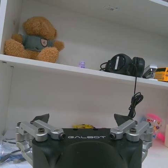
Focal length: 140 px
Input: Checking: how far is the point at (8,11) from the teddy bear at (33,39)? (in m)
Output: 0.147 metres
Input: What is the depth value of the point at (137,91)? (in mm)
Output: 860 millimetres
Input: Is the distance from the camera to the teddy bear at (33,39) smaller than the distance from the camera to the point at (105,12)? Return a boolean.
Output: true
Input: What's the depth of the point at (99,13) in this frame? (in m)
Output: 0.727 metres
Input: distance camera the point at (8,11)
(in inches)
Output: 17.5 inches
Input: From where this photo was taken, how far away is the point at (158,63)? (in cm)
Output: 91.7 centimetres
